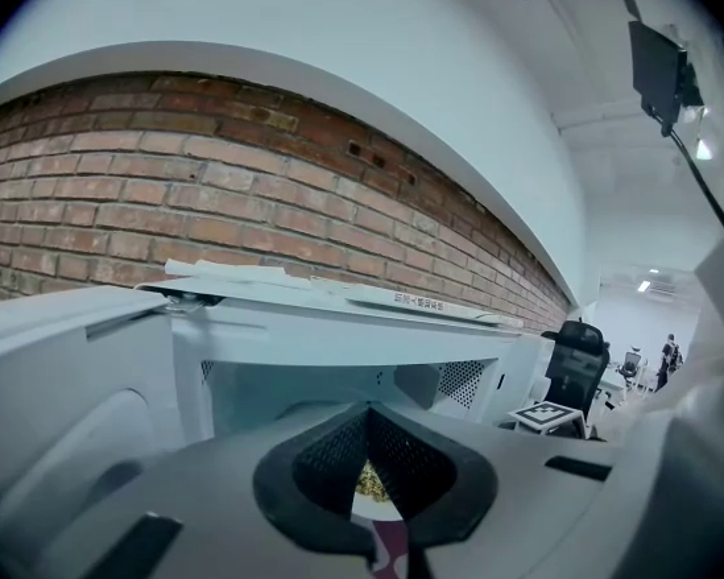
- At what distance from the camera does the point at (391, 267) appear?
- Estimated at 55.6 cm.
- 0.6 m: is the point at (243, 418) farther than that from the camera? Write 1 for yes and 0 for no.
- 0
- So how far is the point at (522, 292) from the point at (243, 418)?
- Somewhere around 140.0 cm.
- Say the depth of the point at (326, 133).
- The camera is 43.4 cm from the point at (326, 133).
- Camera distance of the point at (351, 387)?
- About 37.3 cm from the camera.
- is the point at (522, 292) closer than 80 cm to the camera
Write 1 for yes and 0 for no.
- 0
